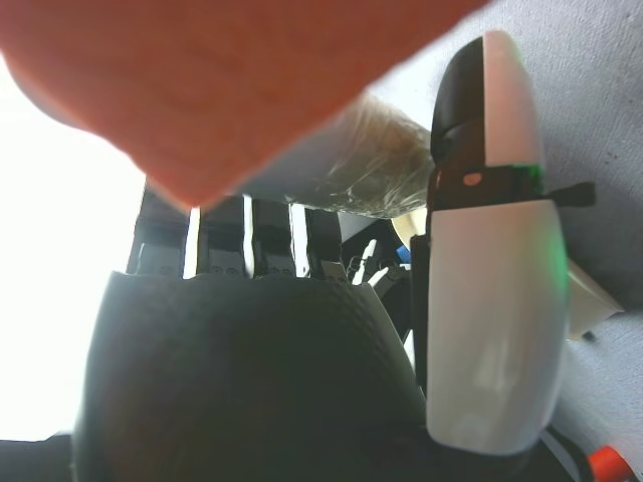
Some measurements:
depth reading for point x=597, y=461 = 297 mm
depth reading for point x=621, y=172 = 115 mm
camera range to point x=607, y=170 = 119 mm
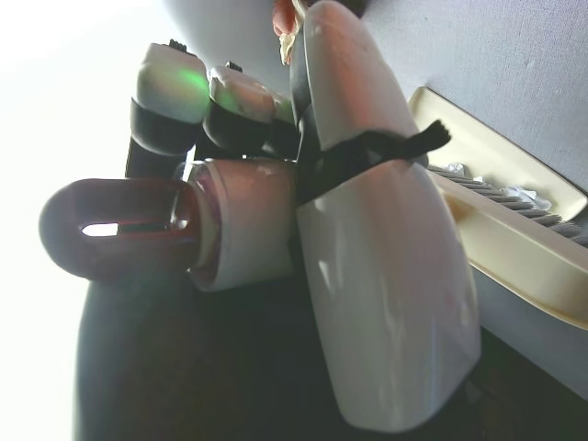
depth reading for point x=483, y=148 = 262 mm
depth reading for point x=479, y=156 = 271 mm
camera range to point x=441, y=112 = 267 mm
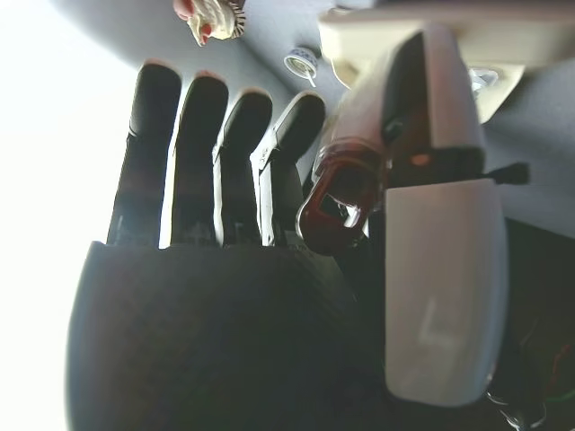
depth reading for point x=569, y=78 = 213 mm
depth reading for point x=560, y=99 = 236 mm
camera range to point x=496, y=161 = 394 mm
